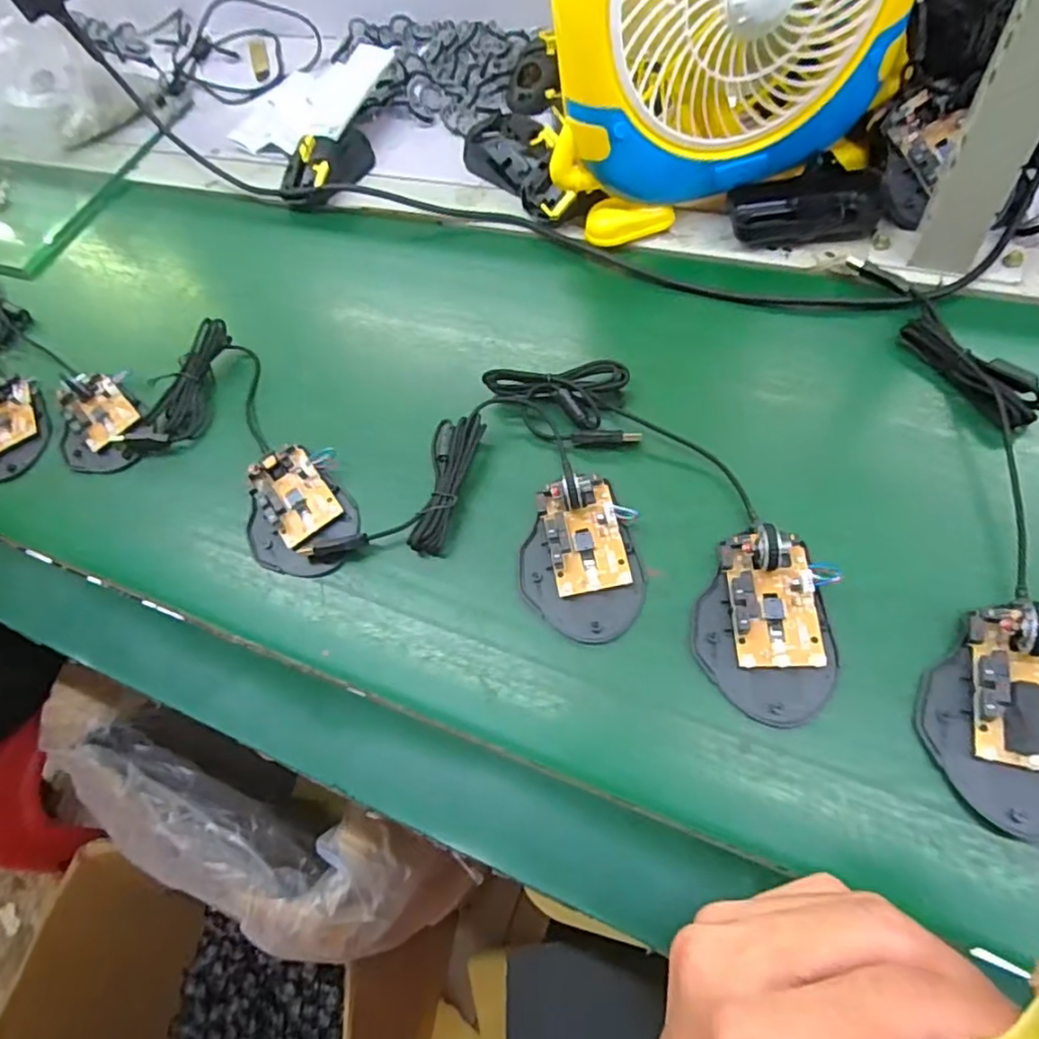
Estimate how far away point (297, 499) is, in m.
0.430
